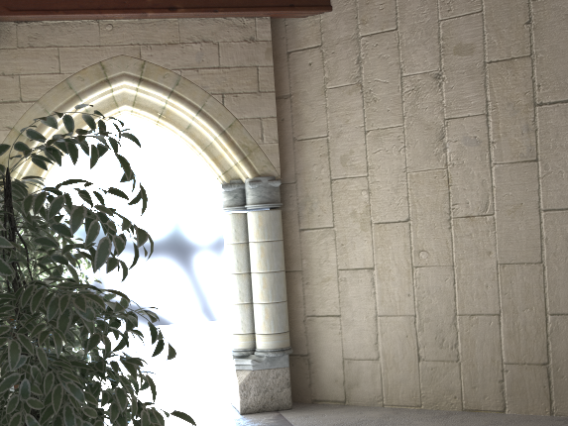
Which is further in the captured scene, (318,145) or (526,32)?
(318,145)

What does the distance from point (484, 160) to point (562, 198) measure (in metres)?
0.59

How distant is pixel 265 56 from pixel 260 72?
123mm

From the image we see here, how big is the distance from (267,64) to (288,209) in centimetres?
110

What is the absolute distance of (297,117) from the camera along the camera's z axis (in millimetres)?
6809

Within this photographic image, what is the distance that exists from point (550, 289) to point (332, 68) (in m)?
2.27

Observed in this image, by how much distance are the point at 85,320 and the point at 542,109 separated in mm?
4461

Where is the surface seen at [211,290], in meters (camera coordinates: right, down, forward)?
(-0.69, 0.74, 8.37)

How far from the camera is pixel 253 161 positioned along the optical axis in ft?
21.7

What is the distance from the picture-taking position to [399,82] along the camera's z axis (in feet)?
20.8

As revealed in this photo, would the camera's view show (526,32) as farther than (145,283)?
No

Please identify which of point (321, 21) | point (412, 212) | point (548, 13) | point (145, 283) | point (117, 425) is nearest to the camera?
point (117, 425)

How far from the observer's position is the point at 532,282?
229 inches

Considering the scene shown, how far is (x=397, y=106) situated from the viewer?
6.36m

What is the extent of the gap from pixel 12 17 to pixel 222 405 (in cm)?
326

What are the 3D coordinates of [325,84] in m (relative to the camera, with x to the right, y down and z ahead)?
(0.31, -0.95, 6.68)

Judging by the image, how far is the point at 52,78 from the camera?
20.8ft

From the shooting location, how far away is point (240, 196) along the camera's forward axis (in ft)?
22.0

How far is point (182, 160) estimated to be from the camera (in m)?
8.38

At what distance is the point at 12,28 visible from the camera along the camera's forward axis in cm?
632

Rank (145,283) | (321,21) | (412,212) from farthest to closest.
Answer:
(145,283)
(321,21)
(412,212)

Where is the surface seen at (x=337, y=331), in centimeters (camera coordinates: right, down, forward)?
(41, 90, 663)

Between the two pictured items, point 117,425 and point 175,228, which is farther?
point 175,228
